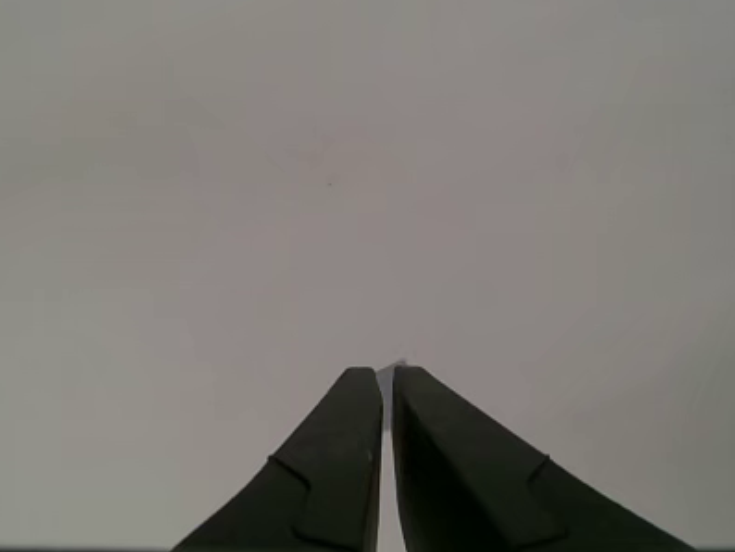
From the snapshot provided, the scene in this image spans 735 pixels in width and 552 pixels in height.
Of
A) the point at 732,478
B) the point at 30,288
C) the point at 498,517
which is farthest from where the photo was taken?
the point at 30,288

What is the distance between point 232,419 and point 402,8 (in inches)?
7.93

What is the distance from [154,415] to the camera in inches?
12.70

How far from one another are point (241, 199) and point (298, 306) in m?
0.06

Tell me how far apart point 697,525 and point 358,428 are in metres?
0.24

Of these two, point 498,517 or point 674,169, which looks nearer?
point 498,517

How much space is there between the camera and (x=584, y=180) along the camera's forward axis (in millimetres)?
304

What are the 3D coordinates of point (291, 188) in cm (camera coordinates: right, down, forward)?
(-3.5, -4.0, 32.9)

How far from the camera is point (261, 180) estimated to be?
332mm

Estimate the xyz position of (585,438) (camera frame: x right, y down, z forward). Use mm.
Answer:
(84, 63, 288)

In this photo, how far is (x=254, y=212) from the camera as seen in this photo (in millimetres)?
330

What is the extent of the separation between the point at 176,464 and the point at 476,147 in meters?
0.19

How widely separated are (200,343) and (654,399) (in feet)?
0.62

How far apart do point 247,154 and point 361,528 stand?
0.956ft

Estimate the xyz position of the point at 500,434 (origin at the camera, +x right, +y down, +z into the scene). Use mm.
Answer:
(14, 17, 80)

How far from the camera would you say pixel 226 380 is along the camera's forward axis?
0.32 metres

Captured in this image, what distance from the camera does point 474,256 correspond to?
307mm

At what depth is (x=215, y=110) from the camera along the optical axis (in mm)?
343

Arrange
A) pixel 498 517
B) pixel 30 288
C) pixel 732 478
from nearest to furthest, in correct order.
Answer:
pixel 498 517 < pixel 732 478 < pixel 30 288

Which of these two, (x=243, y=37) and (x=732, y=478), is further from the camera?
(x=243, y=37)

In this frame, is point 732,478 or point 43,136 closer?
point 732,478

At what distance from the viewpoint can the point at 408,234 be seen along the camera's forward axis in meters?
0.31

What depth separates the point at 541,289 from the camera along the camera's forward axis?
0.983ft
